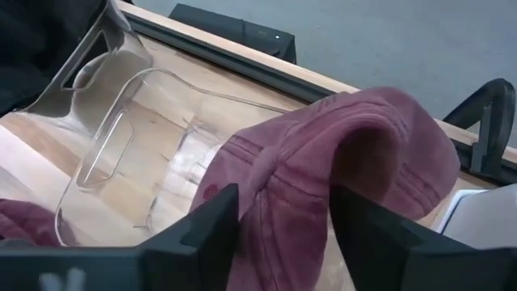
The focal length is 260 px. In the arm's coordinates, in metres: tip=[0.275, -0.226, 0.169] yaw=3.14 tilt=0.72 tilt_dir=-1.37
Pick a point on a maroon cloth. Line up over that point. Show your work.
Maroon cloth: at (363, 141)
Where the gripper would land: (284, 191)
Error right in the image ≈ 0.032 m
Error up in the image ≈ 0.017 m
Image right, in the arm's axes = (cos(yaw), sin(yaw)) = (cos(3.14), sin(3.14)) = (-1.000, 0.002)
Image up, in the arm's axes = (-sin(yaw), cos(yaw)) = (-0.002, -1.000)
Move = error right × image right + error up × image up = 0.032 × (-1.000, 0.002) + 0.017 × (-0.002, -1.000) = (-0.032, -0.017) m
Target = tip + move = (0.275, -0.226) + (-0.032, -0.017) = (0.243, -0.243) m
Distance to move = √((-0.032)² + (-0.017)²) = 0.036 m
Lined up already (within 0.02 m)? 0.036 ≥ 0.02, so no
